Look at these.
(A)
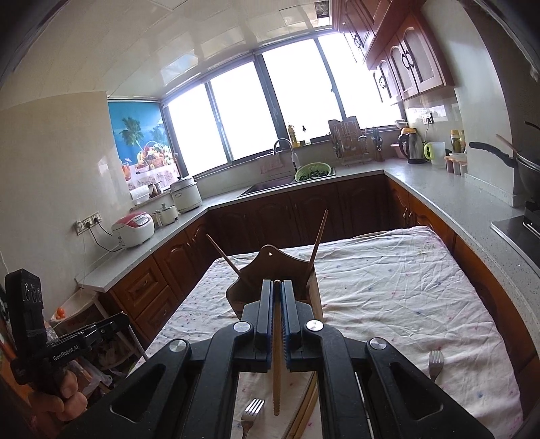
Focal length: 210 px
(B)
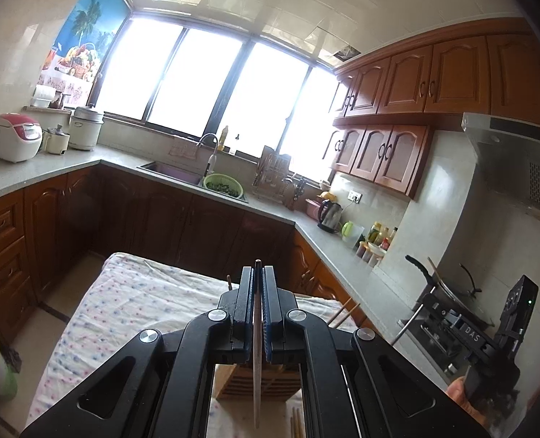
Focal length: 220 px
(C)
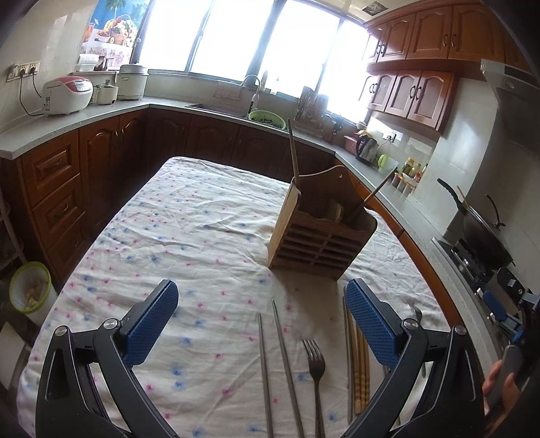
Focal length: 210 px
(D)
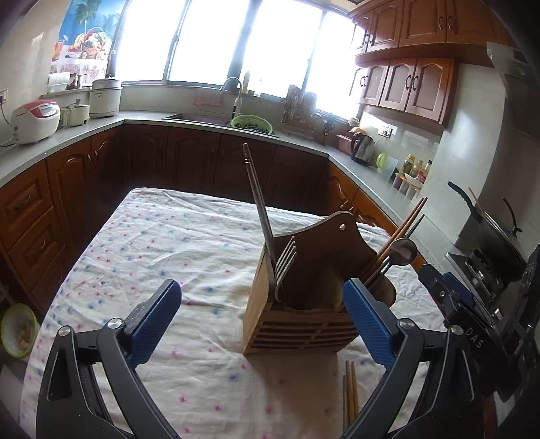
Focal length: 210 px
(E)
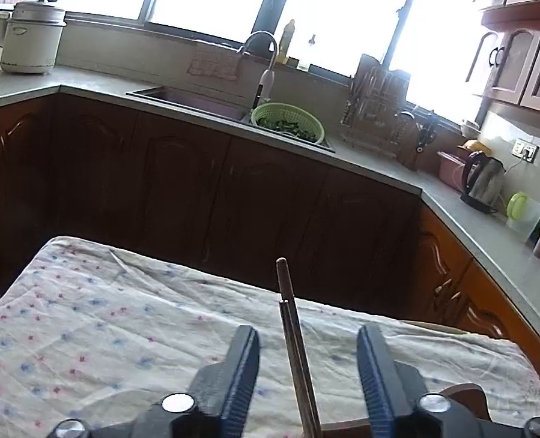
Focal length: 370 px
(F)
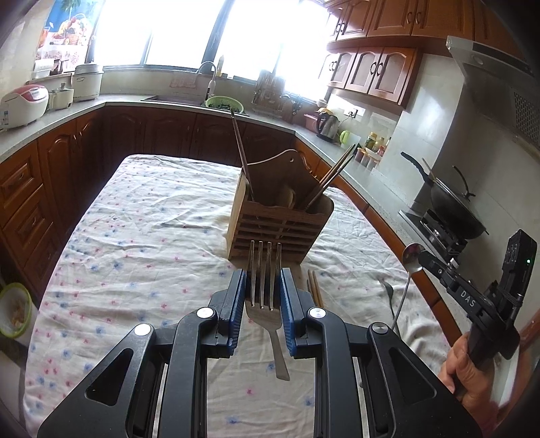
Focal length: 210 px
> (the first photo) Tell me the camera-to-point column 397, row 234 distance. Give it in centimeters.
57.0 centimetres
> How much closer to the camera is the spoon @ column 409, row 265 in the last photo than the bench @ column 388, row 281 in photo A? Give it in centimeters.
21.6 centimetres
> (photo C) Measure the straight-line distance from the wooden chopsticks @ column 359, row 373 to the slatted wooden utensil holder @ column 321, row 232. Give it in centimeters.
22.2 centimetres
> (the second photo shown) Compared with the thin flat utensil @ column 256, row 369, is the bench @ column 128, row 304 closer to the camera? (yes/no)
No
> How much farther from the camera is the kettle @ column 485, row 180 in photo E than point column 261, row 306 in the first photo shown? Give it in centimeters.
121.8 centimetres
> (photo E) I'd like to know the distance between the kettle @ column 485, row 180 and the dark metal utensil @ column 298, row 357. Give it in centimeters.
147.0 centimetres
